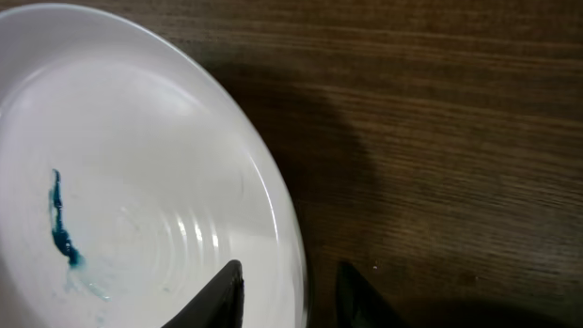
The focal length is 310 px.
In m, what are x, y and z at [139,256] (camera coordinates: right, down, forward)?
(-0.067, 0.041, 0.133)

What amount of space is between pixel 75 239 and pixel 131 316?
0.044 metres

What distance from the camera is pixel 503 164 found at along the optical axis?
4.60 inches

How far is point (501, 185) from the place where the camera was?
117 mm

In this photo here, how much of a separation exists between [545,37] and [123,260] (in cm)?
19.3

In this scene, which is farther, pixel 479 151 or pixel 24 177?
pixel 24 177

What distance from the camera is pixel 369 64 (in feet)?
0.412

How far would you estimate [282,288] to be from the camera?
12.0 cm

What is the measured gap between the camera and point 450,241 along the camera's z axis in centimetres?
12.2

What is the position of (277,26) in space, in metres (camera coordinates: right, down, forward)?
(-0.006, -0.060, 0.133)

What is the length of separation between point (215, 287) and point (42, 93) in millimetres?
125

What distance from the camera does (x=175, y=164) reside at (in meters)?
0.124

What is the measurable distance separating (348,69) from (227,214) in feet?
0.256

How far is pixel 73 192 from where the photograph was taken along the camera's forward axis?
0.137 m

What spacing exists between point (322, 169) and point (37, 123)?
13.0cm

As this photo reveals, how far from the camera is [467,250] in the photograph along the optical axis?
0.396ft

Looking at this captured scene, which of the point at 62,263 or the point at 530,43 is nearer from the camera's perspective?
the point at 530,43

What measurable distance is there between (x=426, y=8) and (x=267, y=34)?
0.066 meters

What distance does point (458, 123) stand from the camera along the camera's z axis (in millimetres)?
119

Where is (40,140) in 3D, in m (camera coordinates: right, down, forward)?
(-0.114, -0.011, 0.137)
